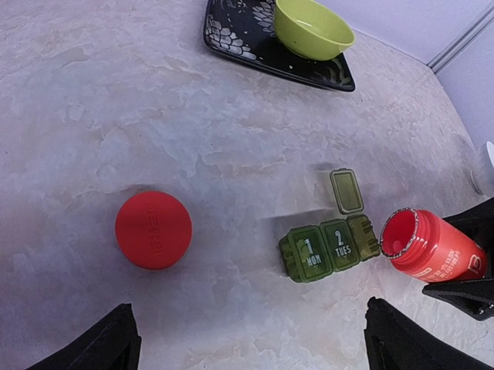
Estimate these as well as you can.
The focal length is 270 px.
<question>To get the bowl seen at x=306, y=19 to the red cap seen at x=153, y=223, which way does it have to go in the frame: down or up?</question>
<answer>down</answer>
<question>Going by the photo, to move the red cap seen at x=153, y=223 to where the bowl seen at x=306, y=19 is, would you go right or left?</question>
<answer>right</answer>
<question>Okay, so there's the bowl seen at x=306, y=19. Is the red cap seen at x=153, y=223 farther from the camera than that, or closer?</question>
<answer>closer</answer>
